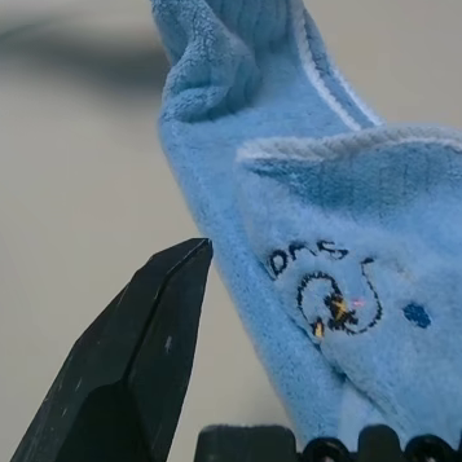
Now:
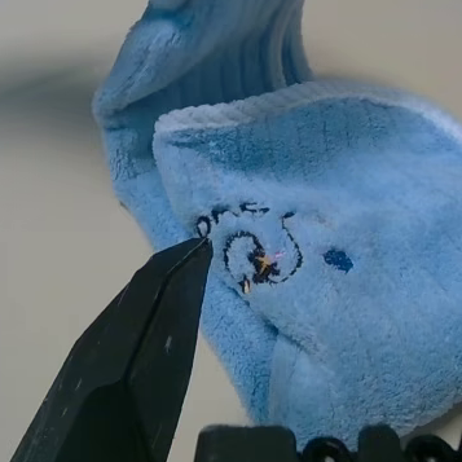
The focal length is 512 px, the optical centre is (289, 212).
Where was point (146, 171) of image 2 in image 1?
[219, 190]
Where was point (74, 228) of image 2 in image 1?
[137, 236]
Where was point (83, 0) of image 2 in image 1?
hidden
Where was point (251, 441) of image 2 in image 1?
on the gripper
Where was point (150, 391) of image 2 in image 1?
on the gripper
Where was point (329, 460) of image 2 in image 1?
on the gripper
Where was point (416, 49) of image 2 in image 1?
out of view
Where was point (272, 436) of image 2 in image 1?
on the gripper
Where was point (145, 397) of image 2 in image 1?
on the gripper
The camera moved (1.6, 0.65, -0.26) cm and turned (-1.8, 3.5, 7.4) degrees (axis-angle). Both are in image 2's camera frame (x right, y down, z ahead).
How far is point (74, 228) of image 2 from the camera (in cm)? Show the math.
In image 1: (137, 236)
Lens distortion: small
With the camera's turn undone = (137, 236) rotated by (1.8, -3.5, -7.4) degrees = (106, 242)
Disparity in x = 106 - 74 = 32 px
Pixels from centre = 106 - 289 = -183 px
Depth = (focal length * move right - pixels from centre * move ahead) / disparity = (512 * 1.6 - (-183) * (-0.26)) / 32 = (819.2 - 47.58) / 32 = 771.62 / 32 = 24.1 cm
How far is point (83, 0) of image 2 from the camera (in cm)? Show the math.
In image 1: hidden, so can't triangulate
Depth ~ 42.4 cm
